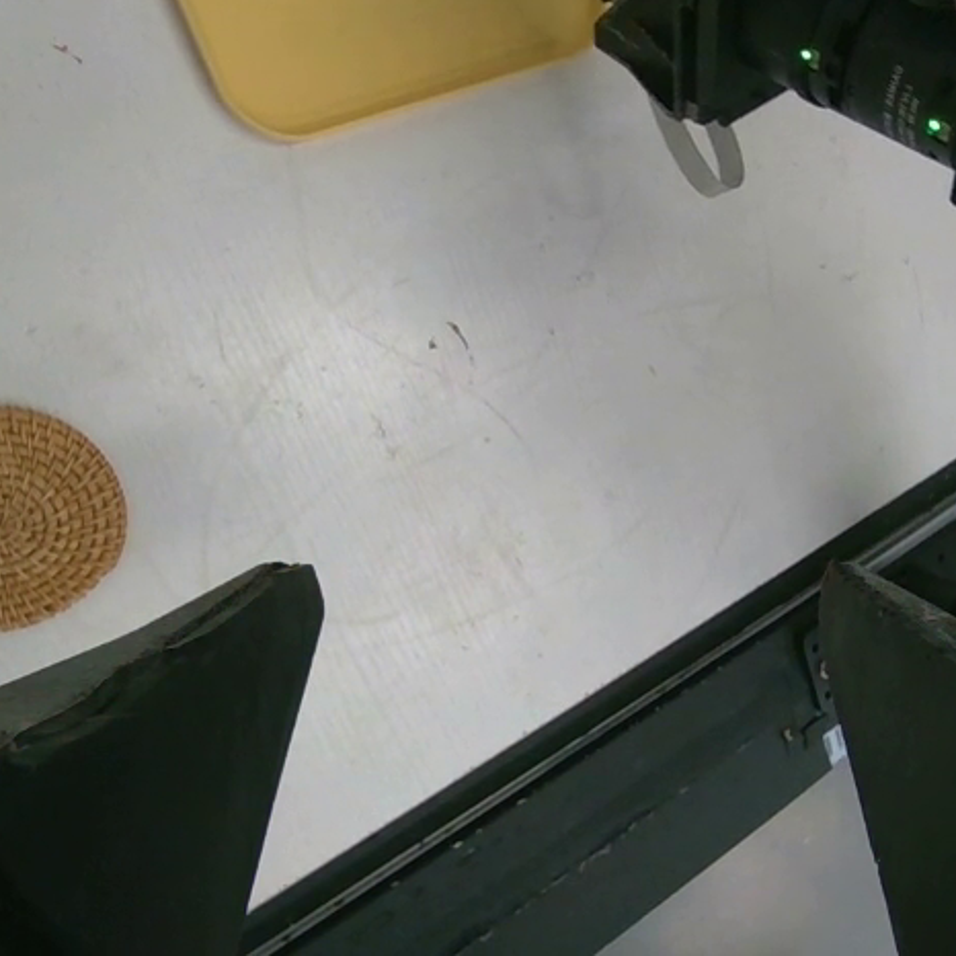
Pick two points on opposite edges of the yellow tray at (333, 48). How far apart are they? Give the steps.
Physical size ~ 19.3 cm
Edge pixels: (202, 55), (571, 55)
Size in pixels = 571 - 202 = 369 px
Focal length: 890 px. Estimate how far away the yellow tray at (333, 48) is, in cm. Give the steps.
Depth = focal length * physical size / size in pixels = 890 * 19.3 / 369 = 46.6 cm
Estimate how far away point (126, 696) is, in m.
0.089
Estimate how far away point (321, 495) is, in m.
0.455
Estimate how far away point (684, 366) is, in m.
0.556
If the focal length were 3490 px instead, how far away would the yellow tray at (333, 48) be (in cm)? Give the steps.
Depth = focal length * physical size / size in pixels = 3490 * 19.3 / 369 = 182.5 cm
